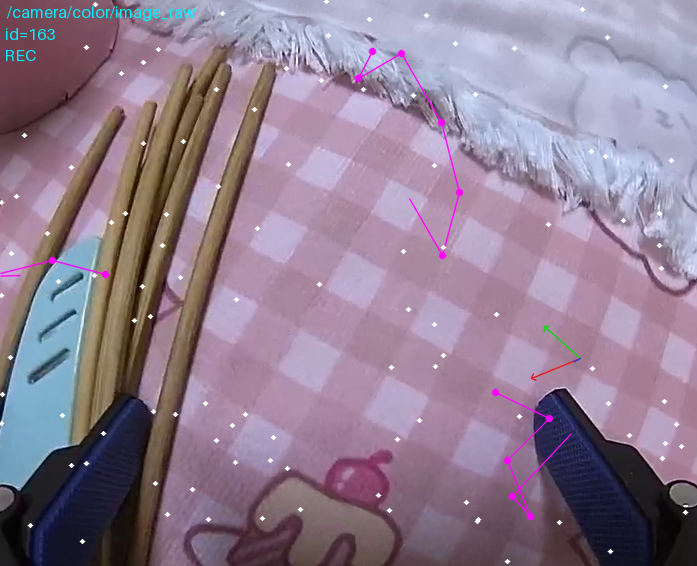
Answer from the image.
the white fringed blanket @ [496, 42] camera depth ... 14.9 centimeters
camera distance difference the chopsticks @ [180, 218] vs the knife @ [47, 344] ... 2.1 centimeters
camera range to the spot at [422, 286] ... 12.3 centimeters
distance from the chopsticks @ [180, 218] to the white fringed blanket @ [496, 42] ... 12.3 centimeters
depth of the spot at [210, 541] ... 10.1 centimeters
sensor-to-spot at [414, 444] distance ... 11.1 centimeters
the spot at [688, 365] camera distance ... 11.6 centimeters
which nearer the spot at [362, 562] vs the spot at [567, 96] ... The spot at [362, 562]
